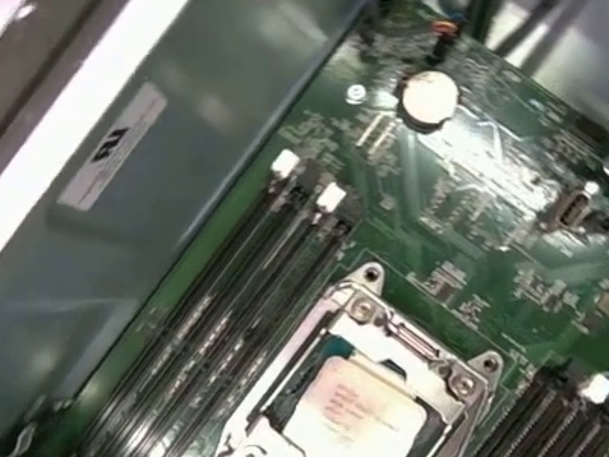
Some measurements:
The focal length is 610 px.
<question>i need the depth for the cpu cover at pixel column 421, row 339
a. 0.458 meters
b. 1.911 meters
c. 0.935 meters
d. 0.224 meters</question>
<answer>d</answer>
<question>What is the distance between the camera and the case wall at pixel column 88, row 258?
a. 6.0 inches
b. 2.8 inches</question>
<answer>a</answer>
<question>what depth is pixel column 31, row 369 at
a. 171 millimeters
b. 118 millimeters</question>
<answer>a</answer>
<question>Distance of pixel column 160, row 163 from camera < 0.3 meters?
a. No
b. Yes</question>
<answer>b</answer>
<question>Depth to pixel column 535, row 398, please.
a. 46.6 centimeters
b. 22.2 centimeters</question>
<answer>b</answer>
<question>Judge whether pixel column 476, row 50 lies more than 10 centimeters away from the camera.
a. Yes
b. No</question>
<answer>a</answer>
